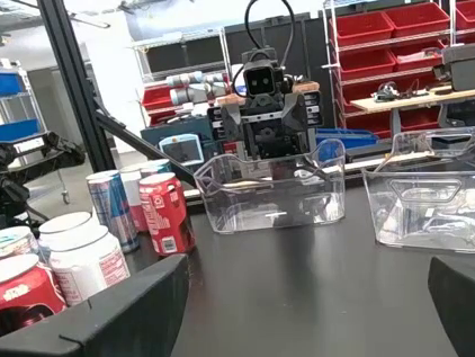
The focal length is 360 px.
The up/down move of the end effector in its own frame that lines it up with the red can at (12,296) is 11.7 cm down.
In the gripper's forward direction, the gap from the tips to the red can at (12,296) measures 15.4 cm.
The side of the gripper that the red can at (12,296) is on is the left.
